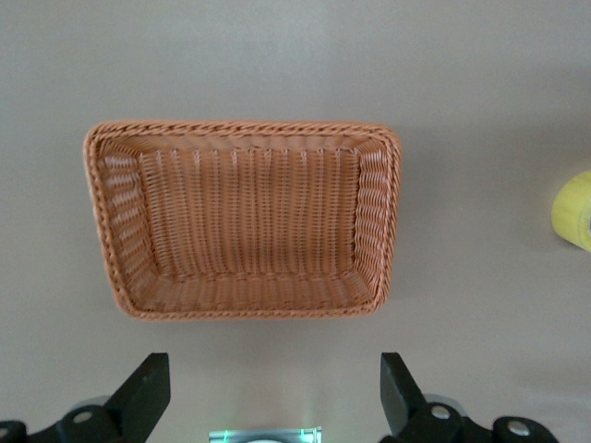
> what depth is the spot at pixel (x=303, y=368) at
Roughly is fine. Tell me briefly.
About 56 cm from the camera.
> How far back from the lens is the spot at pixel (x=404, y=91)? Roughly is fine. Tell me briefly.
43 cm or so.
> How far back from the lens is the spot at pixel (x=331, y=371)? Roughly is fine. Tell me briefly.
The camera is 57 cm from the spot at pixel (x=331, y=371).
> The spot at pixel (x=404, y=91) to the spot at pixel (x=64, y=221), how far? Roughly is fine. Tell me briefly.
I'd say 46 cm.
